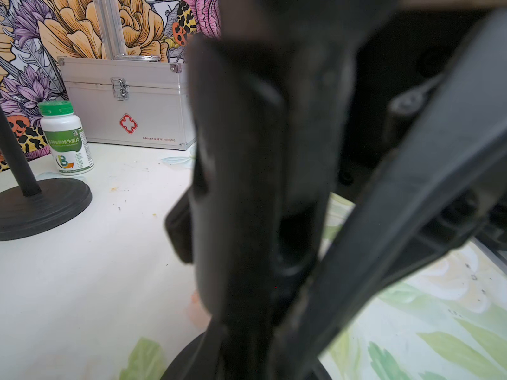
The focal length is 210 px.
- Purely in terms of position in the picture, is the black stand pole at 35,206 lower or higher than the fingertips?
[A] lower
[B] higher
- [B] higher
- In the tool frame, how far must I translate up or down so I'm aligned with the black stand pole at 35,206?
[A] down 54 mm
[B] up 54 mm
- [A] down 54 mm
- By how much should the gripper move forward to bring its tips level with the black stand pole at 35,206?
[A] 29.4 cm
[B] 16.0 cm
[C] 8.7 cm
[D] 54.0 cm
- [B] 16.0 cm
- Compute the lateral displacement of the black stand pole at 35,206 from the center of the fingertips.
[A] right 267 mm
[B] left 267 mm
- [B] left 267 mm
